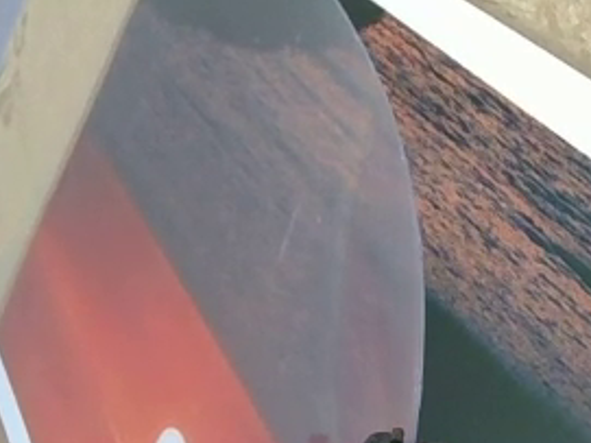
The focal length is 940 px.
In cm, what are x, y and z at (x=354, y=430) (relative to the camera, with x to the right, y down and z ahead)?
(1.8, 6.2, 27.5)

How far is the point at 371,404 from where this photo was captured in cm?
27.0

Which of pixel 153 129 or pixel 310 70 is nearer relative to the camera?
pixel 310 70

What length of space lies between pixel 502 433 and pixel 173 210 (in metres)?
0.207

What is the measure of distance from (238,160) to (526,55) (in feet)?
0.462

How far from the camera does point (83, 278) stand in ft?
1.520

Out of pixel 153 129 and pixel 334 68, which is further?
pixel 153 129

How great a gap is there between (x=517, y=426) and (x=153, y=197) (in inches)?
9.13

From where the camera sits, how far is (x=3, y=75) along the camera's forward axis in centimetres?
64.3

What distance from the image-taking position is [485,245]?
0.254 m

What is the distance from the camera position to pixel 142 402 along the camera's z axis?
38.9cm

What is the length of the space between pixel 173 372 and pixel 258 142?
3.74 inches

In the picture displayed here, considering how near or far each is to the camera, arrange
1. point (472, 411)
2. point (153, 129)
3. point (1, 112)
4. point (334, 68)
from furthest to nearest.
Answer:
1. point (1, 112)
2. point (153, 129)
3. point (334, 68)
4. point (472, 411)

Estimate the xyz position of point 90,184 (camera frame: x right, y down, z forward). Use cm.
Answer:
(-9.6, -1.7, 48.0)

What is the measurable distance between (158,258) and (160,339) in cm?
3.6

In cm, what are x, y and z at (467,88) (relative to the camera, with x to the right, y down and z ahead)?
(5.1, -3.9, 27.4)

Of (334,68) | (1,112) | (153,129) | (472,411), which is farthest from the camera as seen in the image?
(1,112)

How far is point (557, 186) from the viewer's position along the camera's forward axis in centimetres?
23.8

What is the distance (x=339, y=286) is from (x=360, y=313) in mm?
15

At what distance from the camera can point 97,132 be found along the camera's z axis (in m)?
0.487

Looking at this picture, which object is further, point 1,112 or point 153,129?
point 1,112

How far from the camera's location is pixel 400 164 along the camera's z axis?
290mm

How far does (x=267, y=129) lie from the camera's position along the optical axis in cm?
35.5
